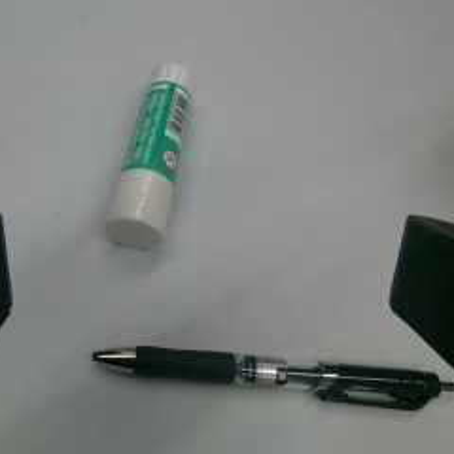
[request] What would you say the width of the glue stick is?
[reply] 21 millimeters.
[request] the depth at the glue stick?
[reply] 173 millimeters.
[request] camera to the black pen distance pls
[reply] 164 millimeters.
